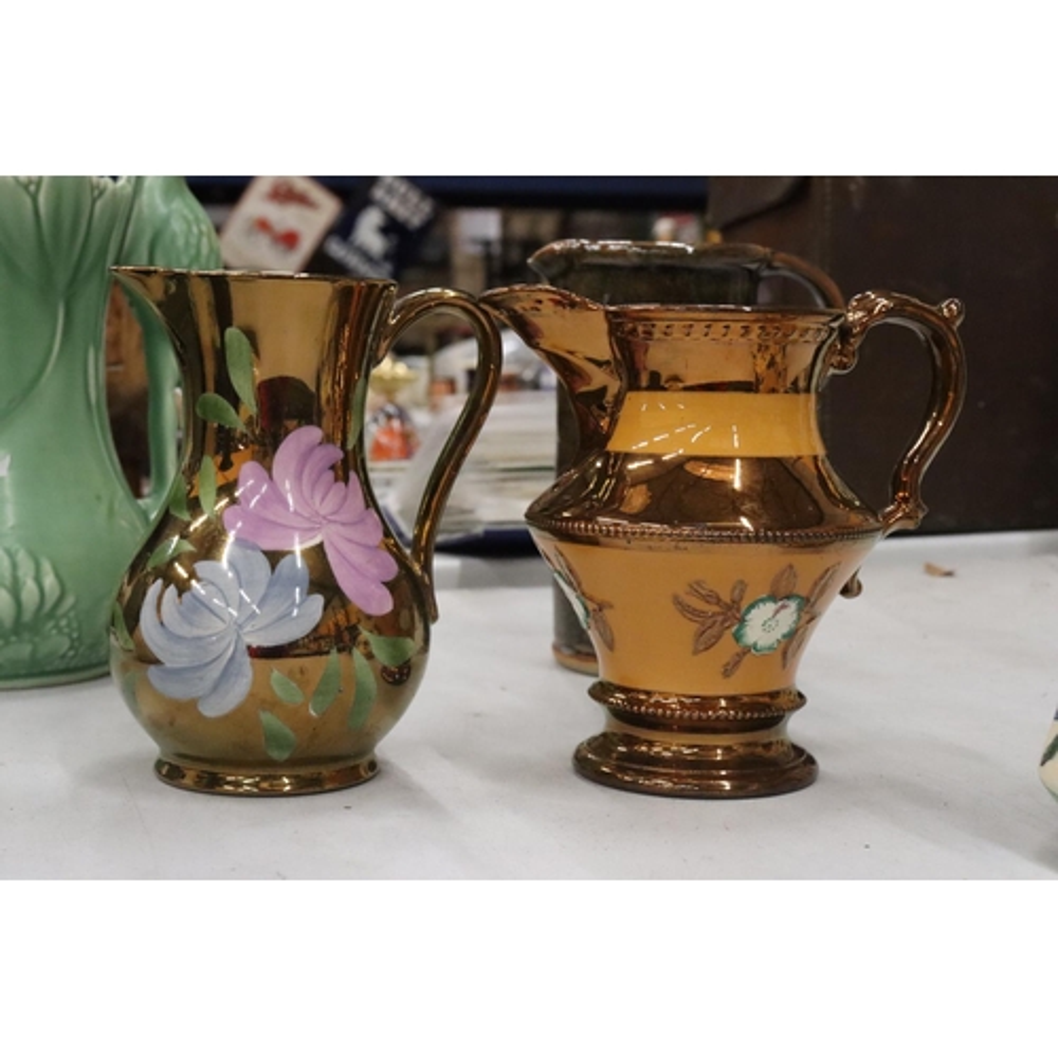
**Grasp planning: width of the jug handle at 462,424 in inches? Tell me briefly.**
The width of the jug handle at 462,424 is 1.6 inches.

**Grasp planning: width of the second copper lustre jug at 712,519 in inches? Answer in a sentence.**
The width of the second copper lustre jug at 712,519 is 6.2 inches.

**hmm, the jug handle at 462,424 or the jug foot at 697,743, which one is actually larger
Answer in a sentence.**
Between the jug handle at 462,424 and the jug foot at 697,743, the one that would be longer end to end is the jug handle.

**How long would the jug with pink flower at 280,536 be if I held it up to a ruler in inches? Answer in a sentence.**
Along its longest axis, the jug with pink flower at 280,536 measures 6.5 inches.

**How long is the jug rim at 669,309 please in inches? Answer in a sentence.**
The estimate for the length of the jug rim at 669,309 is 4.6 inches.

